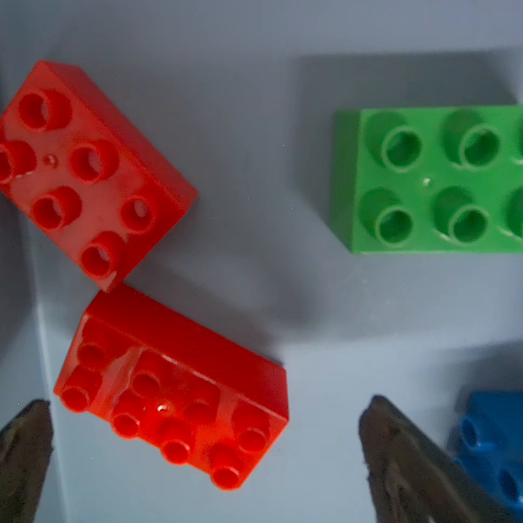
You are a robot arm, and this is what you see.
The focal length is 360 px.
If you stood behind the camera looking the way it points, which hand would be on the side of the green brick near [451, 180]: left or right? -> right
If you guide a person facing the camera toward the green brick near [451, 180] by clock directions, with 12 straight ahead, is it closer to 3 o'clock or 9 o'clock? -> 9 o'clock
